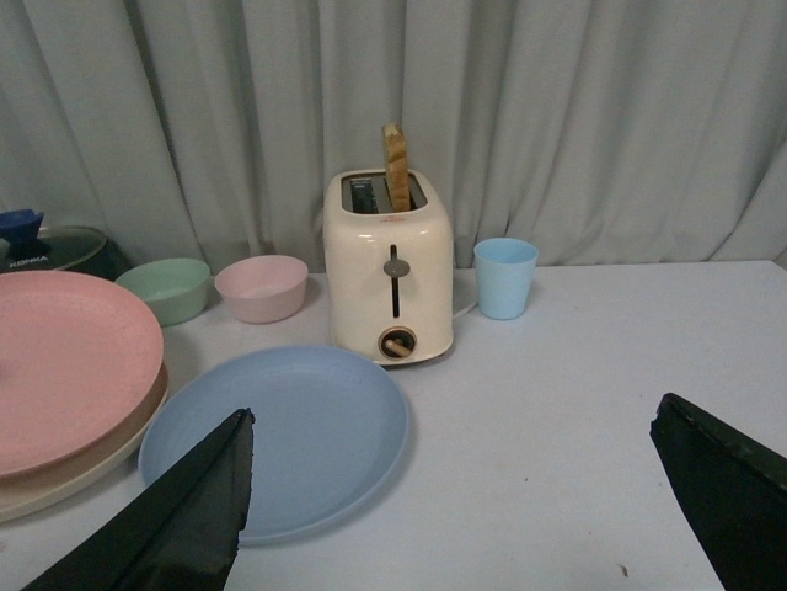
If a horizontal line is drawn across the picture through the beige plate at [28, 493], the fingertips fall above it.
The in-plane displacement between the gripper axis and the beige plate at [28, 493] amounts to 0.286 metres left and 0.241 metres down.
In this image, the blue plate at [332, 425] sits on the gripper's left.
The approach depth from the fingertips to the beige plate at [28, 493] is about 0.169 metres.
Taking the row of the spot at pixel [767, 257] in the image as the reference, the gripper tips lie below it.
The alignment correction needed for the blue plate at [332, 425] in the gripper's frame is 0.066 metres left and 0.257 metres down.
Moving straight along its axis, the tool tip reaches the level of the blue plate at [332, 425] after 0.260 metres.
